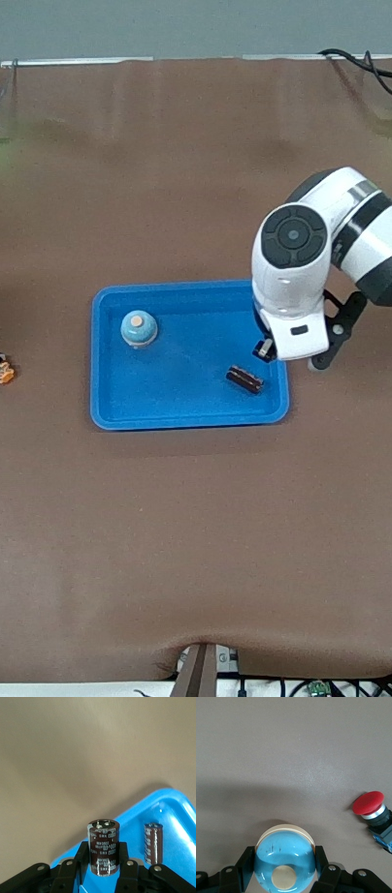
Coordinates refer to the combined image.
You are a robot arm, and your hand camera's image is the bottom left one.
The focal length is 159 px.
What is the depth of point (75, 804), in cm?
28.0
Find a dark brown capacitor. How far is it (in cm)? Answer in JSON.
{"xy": [104, 847], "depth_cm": 13.8}
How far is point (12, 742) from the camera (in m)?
0.280
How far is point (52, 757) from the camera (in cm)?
27.5
